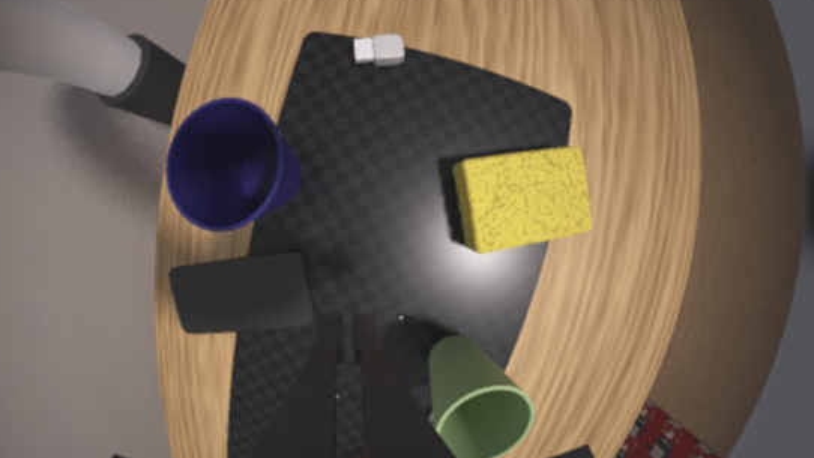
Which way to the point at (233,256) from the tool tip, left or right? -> Left
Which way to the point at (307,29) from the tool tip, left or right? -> Left
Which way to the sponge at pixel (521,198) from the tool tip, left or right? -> Right
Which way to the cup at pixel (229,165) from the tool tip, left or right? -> Left
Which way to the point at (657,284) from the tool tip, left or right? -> Right
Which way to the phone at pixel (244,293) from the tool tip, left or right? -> Left
